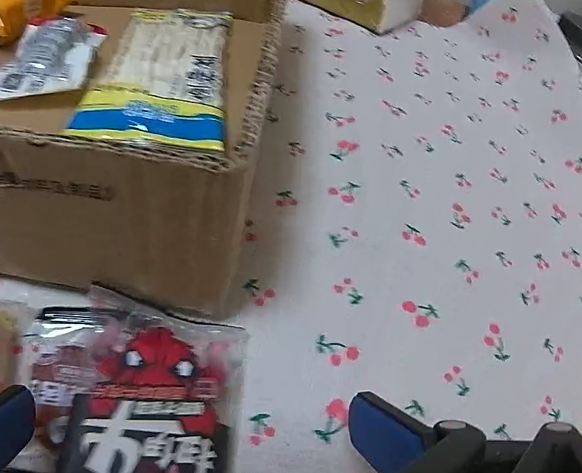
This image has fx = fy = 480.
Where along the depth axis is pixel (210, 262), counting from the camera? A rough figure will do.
~6 in
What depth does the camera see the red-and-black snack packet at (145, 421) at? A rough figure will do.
~5 in
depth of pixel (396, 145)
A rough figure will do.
~11 in
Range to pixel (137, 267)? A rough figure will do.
~6 in
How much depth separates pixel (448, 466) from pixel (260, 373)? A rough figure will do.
~4 in
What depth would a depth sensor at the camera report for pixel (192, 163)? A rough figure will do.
~5 in
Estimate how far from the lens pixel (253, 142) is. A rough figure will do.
~5 in
